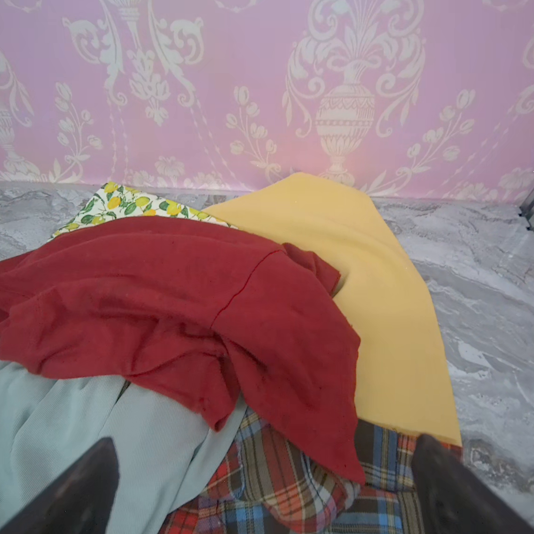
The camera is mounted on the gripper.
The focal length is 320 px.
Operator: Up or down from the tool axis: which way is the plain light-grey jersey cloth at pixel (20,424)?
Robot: Move down.
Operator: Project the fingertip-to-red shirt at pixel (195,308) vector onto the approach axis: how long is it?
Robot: Around 0.156 meters forward.
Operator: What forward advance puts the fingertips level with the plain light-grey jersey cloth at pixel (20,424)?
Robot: Around 0.107 meters forward.
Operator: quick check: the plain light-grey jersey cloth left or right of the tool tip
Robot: I'd say left.
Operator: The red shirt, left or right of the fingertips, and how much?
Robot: Should be 0.051 meters left.
